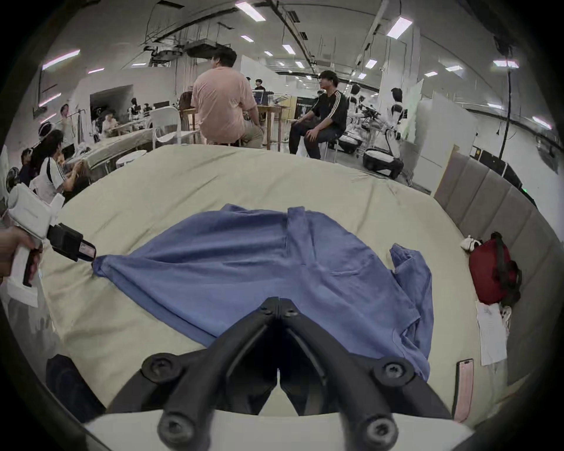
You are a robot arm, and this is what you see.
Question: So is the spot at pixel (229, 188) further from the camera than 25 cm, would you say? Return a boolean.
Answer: True

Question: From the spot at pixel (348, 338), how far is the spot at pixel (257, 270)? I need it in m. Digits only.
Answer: 0.193

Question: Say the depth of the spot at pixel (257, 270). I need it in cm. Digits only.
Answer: 29.3

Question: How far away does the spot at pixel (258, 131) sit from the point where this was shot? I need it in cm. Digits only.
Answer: 156.5

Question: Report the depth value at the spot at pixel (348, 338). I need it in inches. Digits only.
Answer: 7.9

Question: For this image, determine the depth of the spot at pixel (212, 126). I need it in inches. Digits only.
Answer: 48.0

